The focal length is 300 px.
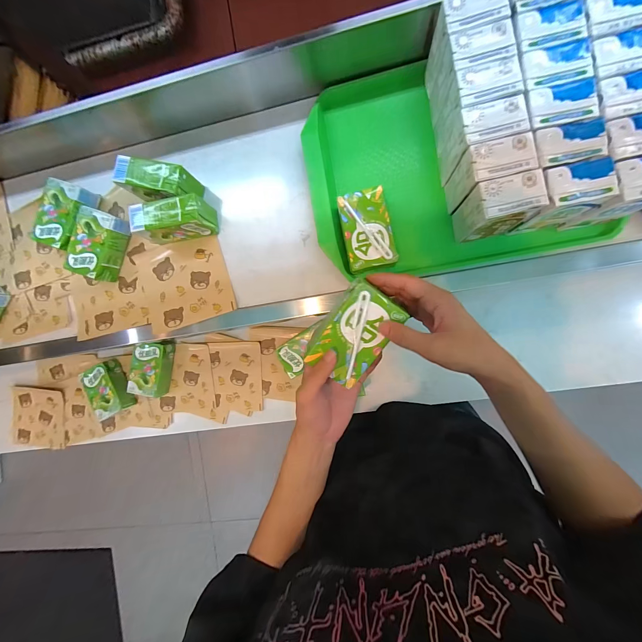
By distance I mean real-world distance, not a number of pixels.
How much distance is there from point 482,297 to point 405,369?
0.636 feet

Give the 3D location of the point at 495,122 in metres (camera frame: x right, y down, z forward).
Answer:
(0.188, -0.214, 0.321)

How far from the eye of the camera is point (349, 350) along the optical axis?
318mm

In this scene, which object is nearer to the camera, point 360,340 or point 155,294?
point 360,340

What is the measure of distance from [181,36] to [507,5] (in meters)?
1.430

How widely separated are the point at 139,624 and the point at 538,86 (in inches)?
97.06

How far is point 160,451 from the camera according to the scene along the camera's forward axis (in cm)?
144.1

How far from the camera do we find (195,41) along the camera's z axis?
4.013ft

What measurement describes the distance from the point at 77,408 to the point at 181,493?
42.00 inches

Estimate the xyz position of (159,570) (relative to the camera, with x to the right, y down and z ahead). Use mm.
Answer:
(-820, 1269, 1511)

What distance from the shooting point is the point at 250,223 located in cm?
47.8

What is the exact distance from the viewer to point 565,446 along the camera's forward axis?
0.905ft

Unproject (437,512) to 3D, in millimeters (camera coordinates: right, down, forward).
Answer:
(106, 175, 271)

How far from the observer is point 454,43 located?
32.6 centimetres

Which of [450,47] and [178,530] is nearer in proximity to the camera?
[450,47]

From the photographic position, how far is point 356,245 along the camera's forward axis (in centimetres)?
41.1

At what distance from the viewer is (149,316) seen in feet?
1.646

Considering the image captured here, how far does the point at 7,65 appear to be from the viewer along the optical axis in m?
0.656

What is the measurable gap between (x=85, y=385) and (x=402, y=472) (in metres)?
0.646

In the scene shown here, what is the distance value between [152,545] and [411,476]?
182.7 centimetres

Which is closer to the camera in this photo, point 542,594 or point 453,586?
point 542,594

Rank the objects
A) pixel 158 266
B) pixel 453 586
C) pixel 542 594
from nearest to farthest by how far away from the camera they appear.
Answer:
1. pixel 542 594
2. pixel 453 586
3. pixel 158 266

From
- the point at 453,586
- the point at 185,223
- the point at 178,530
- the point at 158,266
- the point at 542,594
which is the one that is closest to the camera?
the point at 542,594
